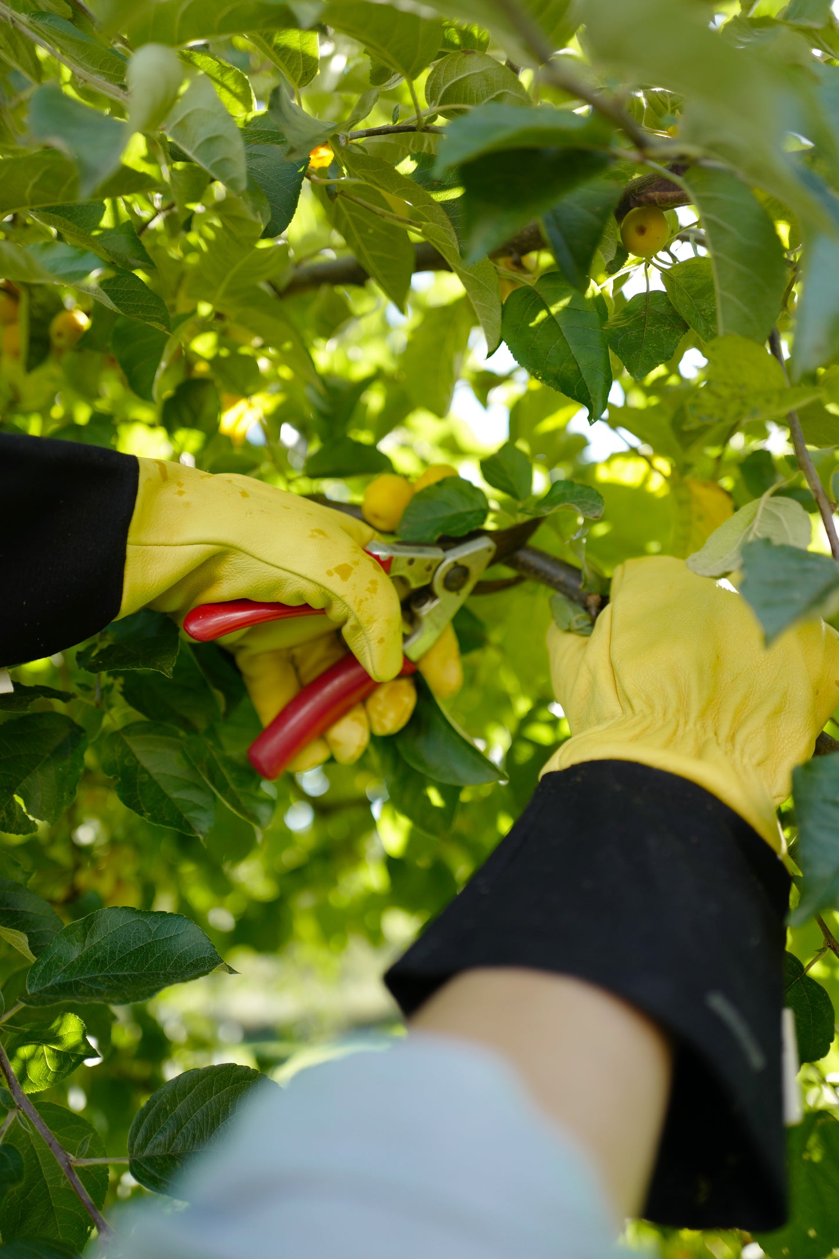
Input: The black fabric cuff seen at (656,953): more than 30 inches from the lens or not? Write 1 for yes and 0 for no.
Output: 0
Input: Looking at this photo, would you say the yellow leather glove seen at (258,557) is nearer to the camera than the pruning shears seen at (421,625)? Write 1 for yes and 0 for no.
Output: 1
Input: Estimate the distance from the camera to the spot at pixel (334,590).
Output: The camera sees the spot at pixel (334,590) at a depth of 21 inches.
